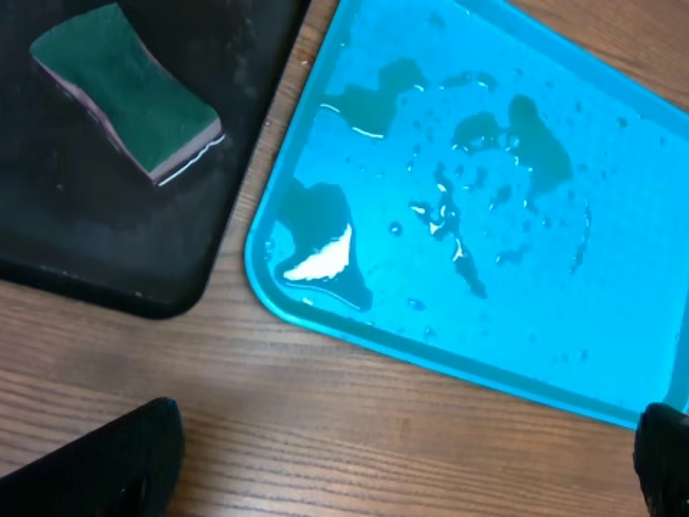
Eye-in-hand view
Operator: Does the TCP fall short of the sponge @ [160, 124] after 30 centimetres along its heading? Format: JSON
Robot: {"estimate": false}
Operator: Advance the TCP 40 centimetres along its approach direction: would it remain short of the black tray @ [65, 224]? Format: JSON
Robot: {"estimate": false}
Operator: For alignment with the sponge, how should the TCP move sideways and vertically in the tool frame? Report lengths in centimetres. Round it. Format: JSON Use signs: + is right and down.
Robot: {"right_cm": -15, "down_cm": -2}
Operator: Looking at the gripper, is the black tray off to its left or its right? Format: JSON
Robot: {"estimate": "left"}
